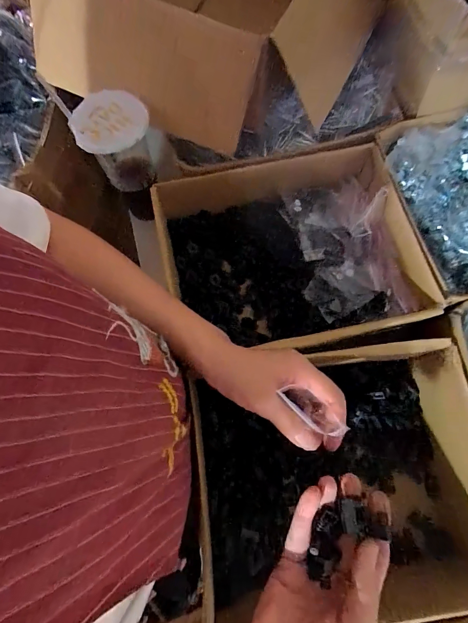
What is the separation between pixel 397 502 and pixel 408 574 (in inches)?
2.90

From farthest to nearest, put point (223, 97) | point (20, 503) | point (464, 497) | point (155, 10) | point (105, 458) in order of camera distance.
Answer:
point (223, 97)
point (464, 497)
point (155, 10)
point (105, 458)
point (20, 503)

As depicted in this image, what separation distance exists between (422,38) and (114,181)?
1.492ft

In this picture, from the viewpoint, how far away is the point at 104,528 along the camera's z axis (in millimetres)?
175

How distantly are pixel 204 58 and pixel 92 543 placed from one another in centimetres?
48.6

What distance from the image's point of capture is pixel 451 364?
1.218 feet

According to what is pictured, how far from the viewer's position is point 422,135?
1.498 feet

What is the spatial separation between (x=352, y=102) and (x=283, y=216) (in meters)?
0.203

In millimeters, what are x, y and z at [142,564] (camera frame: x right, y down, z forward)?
(-56, 155, 202)

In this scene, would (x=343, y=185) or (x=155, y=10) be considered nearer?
(x=155, y=10)

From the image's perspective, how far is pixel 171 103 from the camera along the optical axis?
49.5cm

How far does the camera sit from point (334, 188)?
48.9cm

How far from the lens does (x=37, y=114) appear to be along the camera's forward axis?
0.504 m

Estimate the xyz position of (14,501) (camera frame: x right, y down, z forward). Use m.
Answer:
(-0.098, 0.084, 0.147)

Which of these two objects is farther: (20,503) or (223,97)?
(223,97)

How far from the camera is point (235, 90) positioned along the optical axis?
17.55 inches

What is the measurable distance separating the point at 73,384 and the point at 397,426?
393 mm

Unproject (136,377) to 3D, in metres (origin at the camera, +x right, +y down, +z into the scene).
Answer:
(-0.073, 0.050, 0.249)

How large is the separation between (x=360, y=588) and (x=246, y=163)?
0.454m

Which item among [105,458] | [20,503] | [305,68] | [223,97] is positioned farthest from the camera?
[305,68]

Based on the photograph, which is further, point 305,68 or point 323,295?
point 305,68

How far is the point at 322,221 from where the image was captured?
472 mm

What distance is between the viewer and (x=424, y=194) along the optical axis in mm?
441
